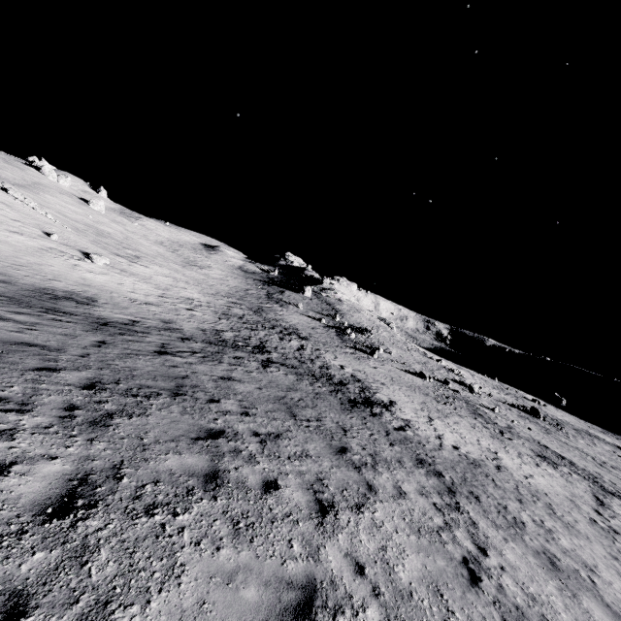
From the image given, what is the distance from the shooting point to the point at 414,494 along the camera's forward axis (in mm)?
8477

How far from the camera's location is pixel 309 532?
5.06 metres

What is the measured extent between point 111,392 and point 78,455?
293 centimetres

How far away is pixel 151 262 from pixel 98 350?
138ft

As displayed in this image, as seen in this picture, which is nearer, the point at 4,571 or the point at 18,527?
the point at 4,571

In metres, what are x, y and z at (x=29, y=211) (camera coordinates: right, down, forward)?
(-25.97, -9.19, 28.70)

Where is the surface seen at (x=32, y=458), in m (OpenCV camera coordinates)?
(-3.82, 2.03, 4.26)

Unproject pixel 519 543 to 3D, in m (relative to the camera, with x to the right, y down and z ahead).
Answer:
(5.55, 6.19, 8.24)

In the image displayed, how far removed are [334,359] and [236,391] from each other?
21363 millimetres

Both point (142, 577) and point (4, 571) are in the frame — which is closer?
point (4, 571)

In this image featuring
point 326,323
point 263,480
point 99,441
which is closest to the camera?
point 99,441

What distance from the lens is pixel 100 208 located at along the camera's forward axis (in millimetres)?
67312

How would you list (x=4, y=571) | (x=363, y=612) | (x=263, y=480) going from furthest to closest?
(x=263, y=480), (x=363, y=612), (x=4, y=571)

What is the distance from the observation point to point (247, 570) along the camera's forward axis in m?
3.85

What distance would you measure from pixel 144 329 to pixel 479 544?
16512 mm

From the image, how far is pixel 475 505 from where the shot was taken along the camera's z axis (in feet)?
31.8

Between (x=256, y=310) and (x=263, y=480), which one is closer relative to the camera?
(x=263, y=480)

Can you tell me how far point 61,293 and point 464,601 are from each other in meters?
21.2

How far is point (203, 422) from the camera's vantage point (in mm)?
7594

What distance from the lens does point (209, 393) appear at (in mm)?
9984

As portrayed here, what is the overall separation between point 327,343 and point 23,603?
38.5m

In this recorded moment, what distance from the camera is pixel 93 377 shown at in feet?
25.7

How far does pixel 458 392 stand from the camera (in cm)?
4188
